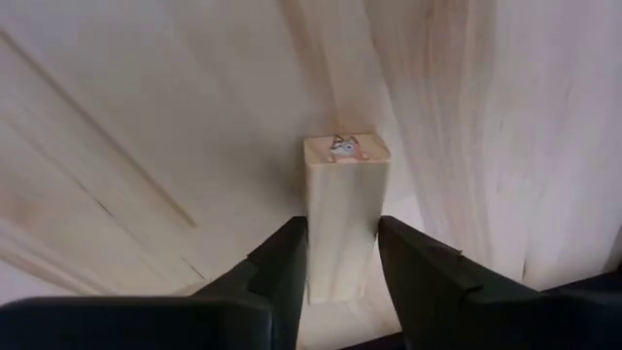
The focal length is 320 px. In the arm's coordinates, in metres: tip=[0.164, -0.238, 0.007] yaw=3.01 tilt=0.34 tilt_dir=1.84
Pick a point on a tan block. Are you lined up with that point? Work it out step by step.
Tan block: pixel (342, 219)
Spot straight below the gripper: (347, 229)
Offset right in the image ≈ -0.003 m
Offset up in the image ≈ 0.011 m
Image right, in the arm's axes = (cos(yaw), sin(yaw)) = (cos(3.01), sin(3.01)) = (-0.991, 0.131)
Image up, in the arm's axes = (-sin(yaw), cos(yaw)) = (-0.131, -0.991)
Move = offset right · image right + offset up · image up = -0.003 · (-0.991, 0.131) + 0.011 · (-0.131, -0.991) = (0.002, -0.011) m
New position = tip + move = (0.164, -0.238) + (0.002, -0.011) = (0.166, -0.249) m
Distance to move = √(0.002² + (-0.011)²) = 0.011 m
Lined up (within 0.02 m)? 0.011 < 0.02, so yes
